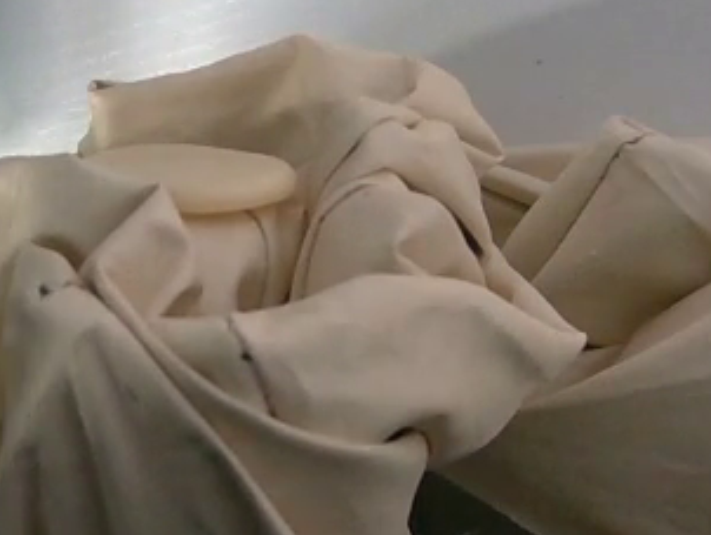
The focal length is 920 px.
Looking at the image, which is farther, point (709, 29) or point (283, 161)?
point (709, 29)

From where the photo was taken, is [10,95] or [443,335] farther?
[10,95]

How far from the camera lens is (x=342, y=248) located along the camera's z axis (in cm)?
9.1

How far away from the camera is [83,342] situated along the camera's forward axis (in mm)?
71

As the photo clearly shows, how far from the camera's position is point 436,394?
0.286 ft

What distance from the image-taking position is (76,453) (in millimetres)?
71

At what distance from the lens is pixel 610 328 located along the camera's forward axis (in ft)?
0.409

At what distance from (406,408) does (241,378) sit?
1.7 centimetres

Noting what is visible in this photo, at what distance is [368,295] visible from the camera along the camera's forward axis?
86mm

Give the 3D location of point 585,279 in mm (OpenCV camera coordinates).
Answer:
(29, 2, 124)

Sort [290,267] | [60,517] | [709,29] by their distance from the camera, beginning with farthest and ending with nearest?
[709,29] > [290,267] > [60,517]

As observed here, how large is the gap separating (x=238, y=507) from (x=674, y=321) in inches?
2.65

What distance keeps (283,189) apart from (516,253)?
4.4cm

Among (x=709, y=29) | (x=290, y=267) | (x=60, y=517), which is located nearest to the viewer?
(x=60, y=517)

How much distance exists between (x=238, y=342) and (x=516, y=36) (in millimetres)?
87

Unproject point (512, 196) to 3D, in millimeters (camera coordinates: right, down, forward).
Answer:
(22, -10, 135)

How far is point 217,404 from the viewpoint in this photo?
0.246 feet

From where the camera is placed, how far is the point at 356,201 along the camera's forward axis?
9.3 centimetres

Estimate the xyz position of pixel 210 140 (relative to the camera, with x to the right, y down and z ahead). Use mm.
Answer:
(-16, -14, 102)

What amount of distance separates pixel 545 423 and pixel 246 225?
4.9cm

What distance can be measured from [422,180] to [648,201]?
0.123ft

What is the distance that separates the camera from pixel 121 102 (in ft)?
0.337
